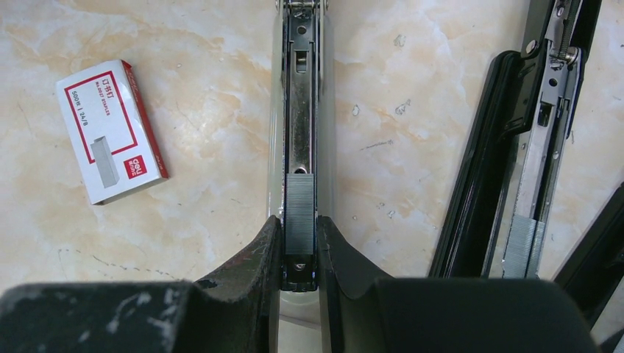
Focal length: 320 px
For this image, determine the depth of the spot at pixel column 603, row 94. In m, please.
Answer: approx. 0.169 m
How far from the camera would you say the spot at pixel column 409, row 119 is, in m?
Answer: approx. 0.171 m
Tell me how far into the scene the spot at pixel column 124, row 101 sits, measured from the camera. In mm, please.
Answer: approx. 163 mm
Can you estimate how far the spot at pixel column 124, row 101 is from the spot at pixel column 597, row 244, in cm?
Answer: approx. 24.9 cm
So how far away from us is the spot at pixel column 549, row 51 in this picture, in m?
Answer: approx. 0.142 m
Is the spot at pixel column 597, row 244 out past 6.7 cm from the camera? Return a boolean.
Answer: true
